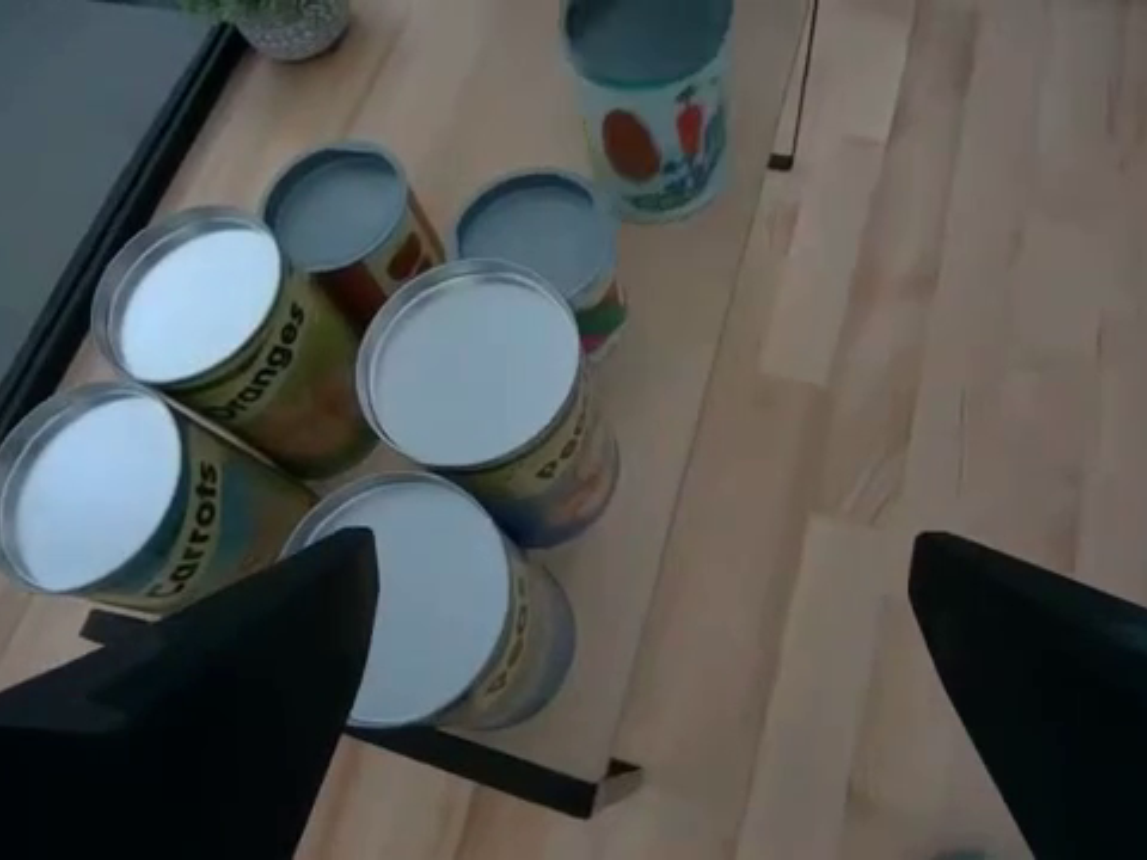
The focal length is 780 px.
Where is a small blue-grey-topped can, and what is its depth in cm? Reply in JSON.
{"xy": [643, 44], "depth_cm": 28.7}
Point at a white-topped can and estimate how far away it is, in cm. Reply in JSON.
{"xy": [479, 402], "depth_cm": 22.6}
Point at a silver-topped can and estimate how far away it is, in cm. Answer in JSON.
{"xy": [538, 223], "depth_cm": 29.6}
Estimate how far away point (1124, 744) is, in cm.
7.2
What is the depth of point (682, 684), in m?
0.419
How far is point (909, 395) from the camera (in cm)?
45.7
